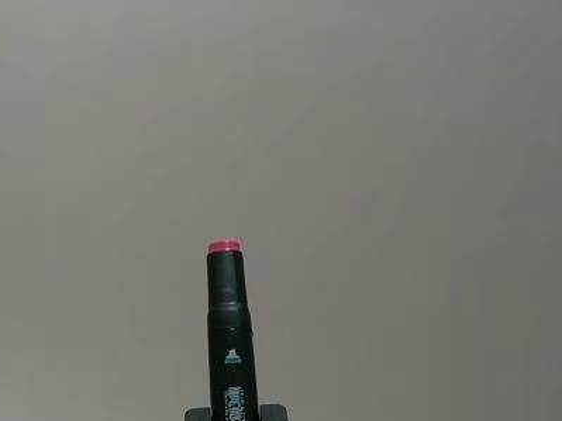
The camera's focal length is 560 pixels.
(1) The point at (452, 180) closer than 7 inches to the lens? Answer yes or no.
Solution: no
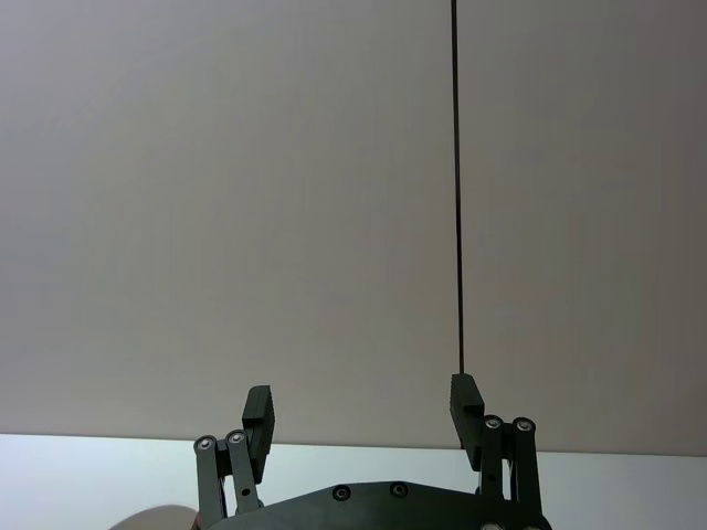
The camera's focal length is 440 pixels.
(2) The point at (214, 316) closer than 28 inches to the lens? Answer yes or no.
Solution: yes
